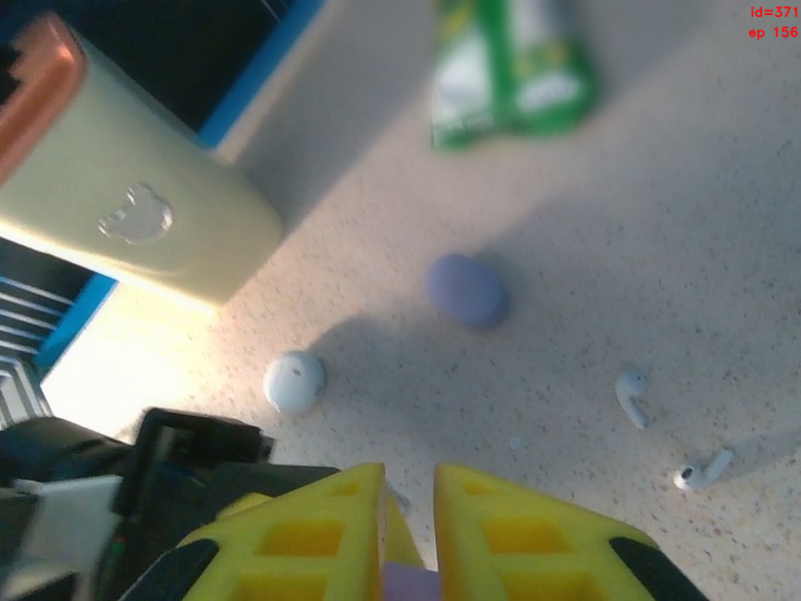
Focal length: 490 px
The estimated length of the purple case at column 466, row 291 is 6.0 cm.
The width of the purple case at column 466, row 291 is 4.2 cm.
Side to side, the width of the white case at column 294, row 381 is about 4.9 cm.
